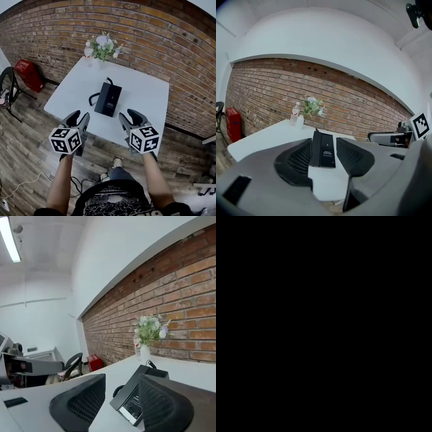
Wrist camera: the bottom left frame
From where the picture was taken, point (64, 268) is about 2.83 m away.
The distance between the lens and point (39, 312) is 2.47 m.
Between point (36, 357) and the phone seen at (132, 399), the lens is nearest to the phone seen at (132, 399).
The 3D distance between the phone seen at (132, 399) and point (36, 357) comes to 2.88 m.
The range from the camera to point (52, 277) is 2.69 m.
